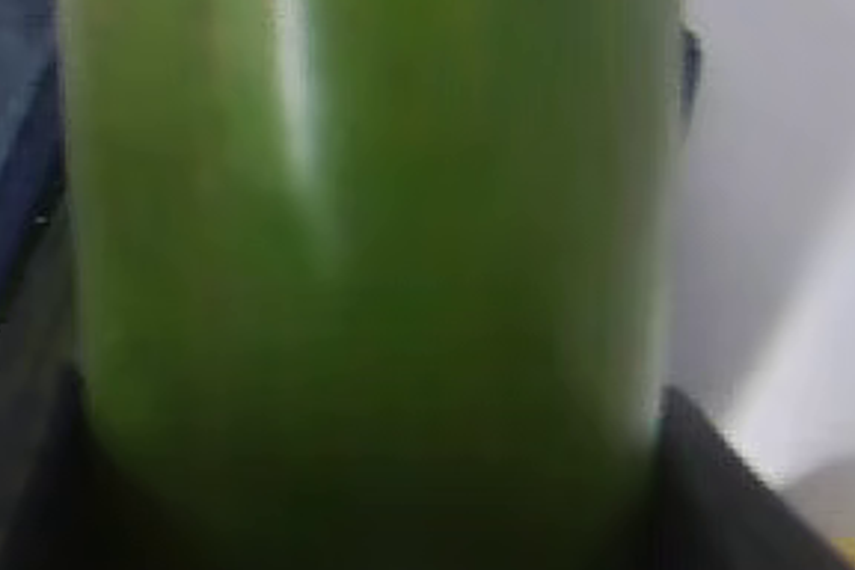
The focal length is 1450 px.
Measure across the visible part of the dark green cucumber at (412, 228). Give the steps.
True size ≈ 4.0 cm
Edge pixels: (78, 228), (660, 228)
Size in pixels = 660 - 78 = 582 px
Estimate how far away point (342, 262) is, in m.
0.088
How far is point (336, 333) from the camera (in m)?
0.089
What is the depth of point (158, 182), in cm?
9.2
